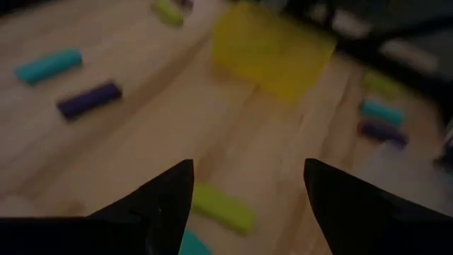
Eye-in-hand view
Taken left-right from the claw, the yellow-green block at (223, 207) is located 0.6 in to the left.
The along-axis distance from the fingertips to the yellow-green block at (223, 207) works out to 4.4 in.
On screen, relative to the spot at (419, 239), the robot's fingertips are higher.
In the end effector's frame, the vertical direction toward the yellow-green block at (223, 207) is down.
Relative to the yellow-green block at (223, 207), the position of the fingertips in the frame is higher.
